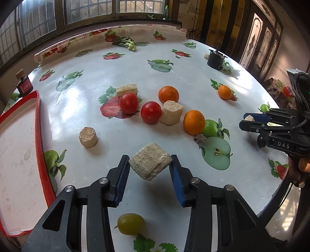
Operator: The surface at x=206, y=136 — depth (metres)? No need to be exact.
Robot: 0.17
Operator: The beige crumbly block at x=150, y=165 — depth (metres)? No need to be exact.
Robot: 0.10
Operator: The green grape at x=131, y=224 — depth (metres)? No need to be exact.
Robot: 0.08
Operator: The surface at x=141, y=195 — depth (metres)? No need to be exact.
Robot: 0.12
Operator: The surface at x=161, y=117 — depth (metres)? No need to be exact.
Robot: 0.17
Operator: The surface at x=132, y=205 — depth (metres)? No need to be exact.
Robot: 0.11
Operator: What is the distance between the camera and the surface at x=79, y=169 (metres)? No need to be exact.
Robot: 0.13
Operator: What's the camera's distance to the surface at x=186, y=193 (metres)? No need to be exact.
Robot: 0.07
